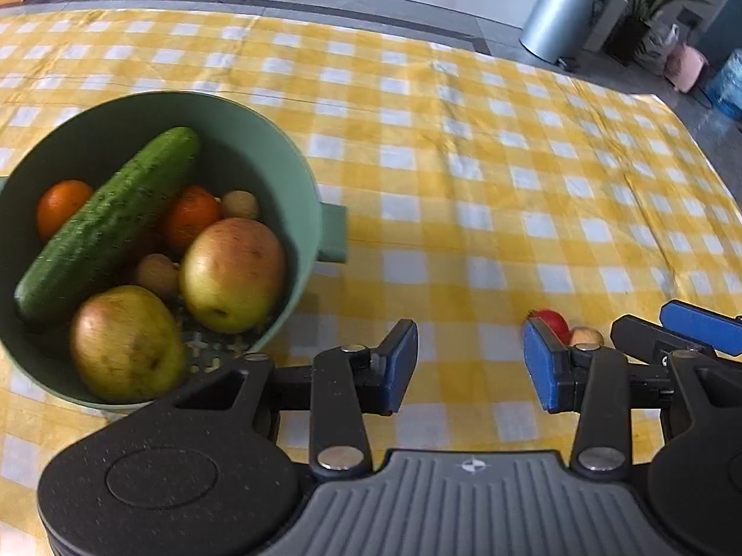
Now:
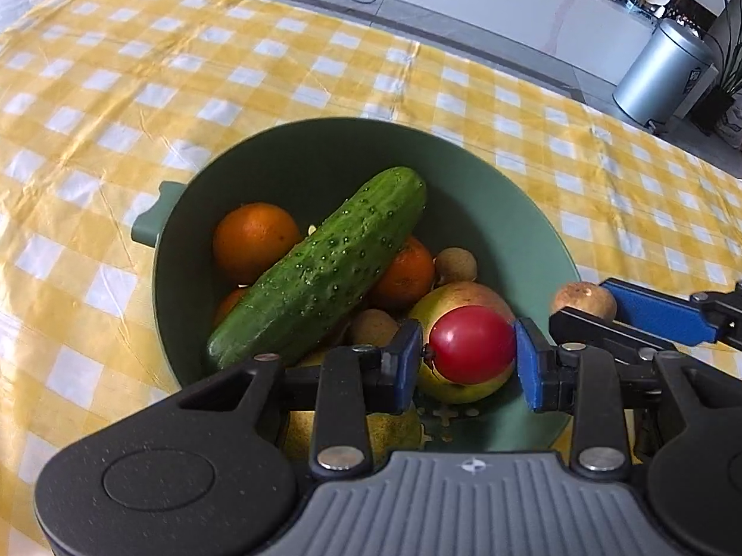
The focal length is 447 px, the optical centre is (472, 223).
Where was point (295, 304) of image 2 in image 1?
[69, 250]
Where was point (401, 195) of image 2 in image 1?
[165, 151]
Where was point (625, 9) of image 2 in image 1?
out of view
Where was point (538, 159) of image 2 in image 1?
[364, 101]
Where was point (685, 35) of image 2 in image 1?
out of view
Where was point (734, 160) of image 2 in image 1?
[657, 87]
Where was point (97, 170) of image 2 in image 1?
out of view
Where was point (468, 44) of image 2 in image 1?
[364, 11]
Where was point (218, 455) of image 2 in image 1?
on the gripper
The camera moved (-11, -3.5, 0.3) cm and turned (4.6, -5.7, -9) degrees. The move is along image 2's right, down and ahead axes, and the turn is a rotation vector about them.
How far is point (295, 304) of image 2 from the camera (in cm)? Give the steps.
Match in image 1: (69, 250)
Lens distortion: too large to triangulate
Estimated depth ≈ 16.2 cm
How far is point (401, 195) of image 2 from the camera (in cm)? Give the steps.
Match in image 1: (165, 151)
Lens distortion: too large to triangulate
Estimated depth ≈ 22.5 cm
